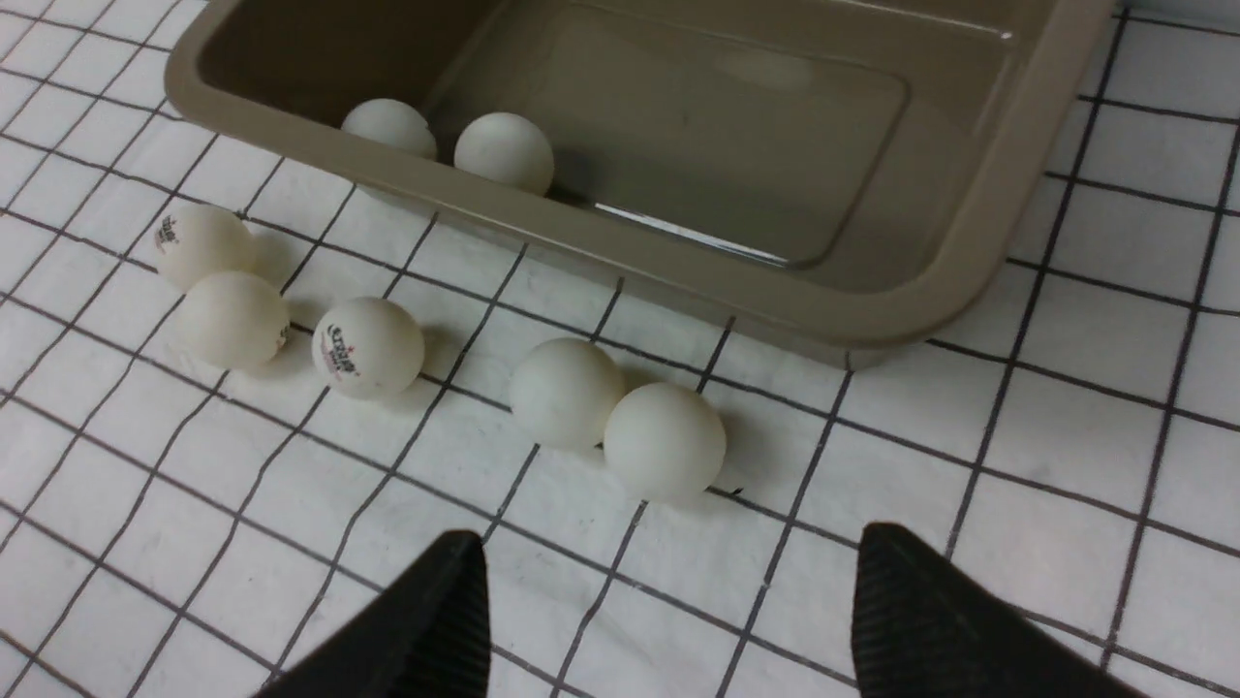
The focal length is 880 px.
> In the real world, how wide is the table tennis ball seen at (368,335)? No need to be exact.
4 centimeters
